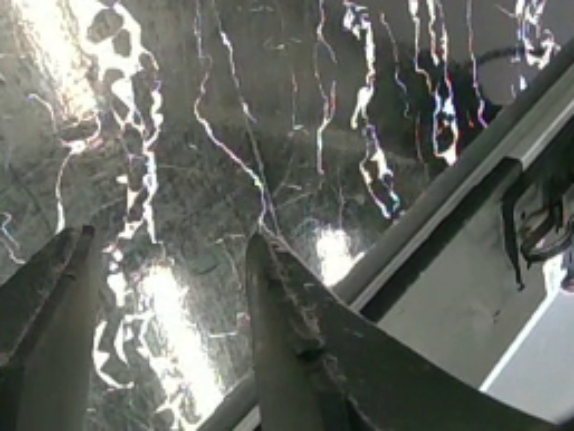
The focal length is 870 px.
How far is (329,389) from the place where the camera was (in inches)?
3.28

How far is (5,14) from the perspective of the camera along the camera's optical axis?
0.266 m

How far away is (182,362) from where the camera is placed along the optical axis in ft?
1.212

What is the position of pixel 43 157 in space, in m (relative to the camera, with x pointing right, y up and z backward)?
(-0.084, 0.020, -0.291)

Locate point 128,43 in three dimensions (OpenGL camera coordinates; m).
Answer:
(-0.058, 0.062, -0.308)

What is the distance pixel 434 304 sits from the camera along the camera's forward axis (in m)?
0.519

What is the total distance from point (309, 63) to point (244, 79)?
42 mm

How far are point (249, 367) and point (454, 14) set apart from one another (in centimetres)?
21.8

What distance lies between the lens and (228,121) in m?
0.358

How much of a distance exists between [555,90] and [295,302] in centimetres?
51.6

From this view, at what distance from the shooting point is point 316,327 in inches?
3.99

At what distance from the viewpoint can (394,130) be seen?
0.452 metres

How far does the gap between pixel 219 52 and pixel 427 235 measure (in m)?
0.209

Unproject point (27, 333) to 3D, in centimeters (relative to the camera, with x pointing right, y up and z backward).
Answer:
(-2.8, -1.3, -9.4)

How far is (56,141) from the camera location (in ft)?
0.963

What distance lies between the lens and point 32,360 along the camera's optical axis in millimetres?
87
